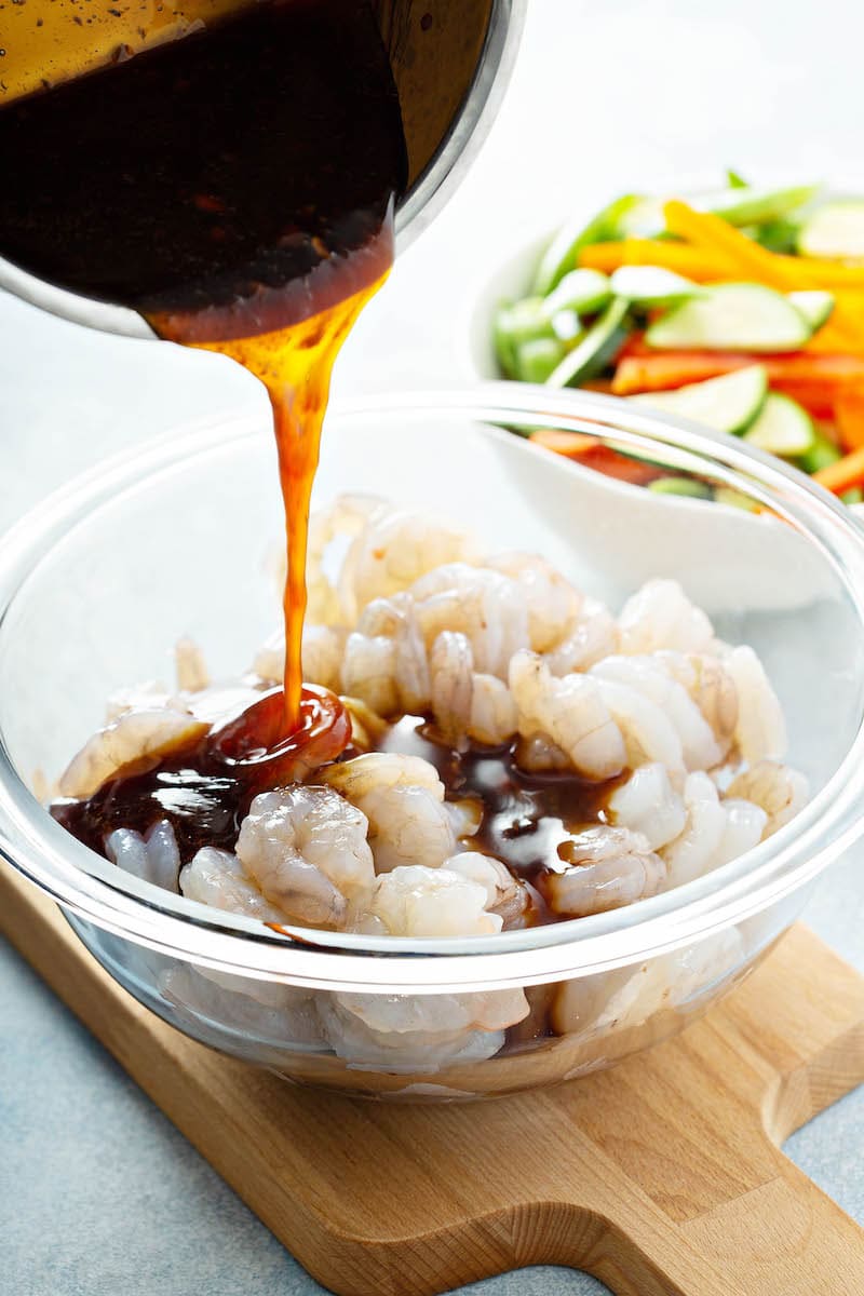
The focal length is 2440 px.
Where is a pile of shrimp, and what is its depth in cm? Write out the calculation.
Position in the image: (470, 693)
Endpoints: (66, 792), (777, 704)
Span in pixels = √((777 - 66)² + (792 - 704)²) = 716 px
Actual span ≈ 17.5 cm
Distance from the camera = focal length × actual span / span in pixels = 2440 × 17.5 / 716 = 59.6 cm
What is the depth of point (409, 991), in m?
0.505
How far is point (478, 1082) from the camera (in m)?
0.547
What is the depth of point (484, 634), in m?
0.620
